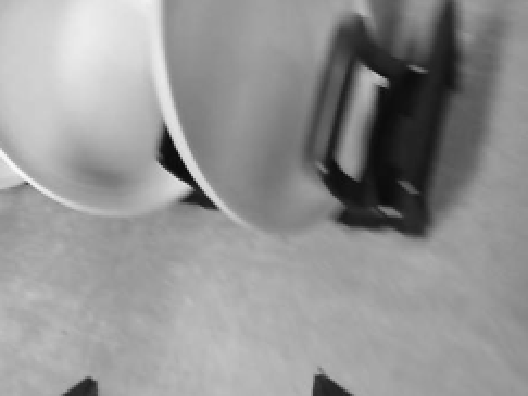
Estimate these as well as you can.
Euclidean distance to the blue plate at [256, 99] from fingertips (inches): 9.4
